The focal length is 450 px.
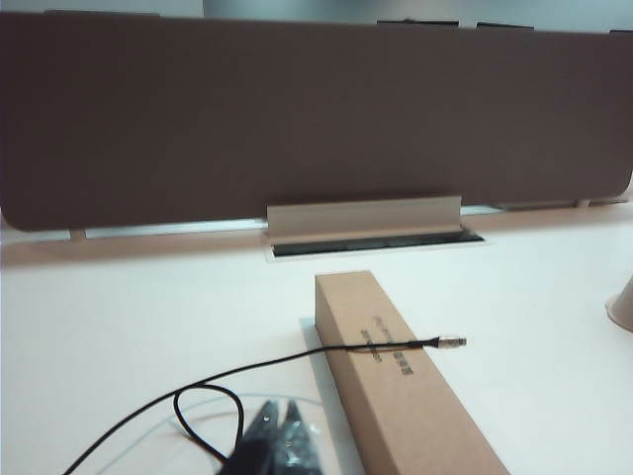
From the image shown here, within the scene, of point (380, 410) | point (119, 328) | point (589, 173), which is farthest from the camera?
point (589, 173)

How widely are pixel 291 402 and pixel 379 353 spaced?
10.1 centimetres

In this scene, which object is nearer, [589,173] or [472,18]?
[589,173]

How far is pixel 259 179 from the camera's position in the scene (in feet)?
2.56

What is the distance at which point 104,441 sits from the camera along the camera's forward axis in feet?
1.20

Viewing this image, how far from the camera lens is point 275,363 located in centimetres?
46.2

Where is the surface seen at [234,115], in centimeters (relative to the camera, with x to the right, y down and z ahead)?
(-14.5, -19.9, 72.6)

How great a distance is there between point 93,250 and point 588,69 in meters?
0.93

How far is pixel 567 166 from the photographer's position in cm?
92.0

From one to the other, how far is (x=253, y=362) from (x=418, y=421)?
210 mm

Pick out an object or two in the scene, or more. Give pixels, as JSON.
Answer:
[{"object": "charging cable", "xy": [248, 367]}]

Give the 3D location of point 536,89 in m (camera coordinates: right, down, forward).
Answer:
(0.388, -0.274, 0.828)

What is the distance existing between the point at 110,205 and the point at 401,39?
0.55 m

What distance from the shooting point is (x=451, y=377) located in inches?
17.58

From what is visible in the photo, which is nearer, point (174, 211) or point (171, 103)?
point (171, 103)

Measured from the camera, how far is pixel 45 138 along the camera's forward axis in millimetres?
679

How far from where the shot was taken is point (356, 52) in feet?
2.39

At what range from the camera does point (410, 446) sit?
11.17 inches
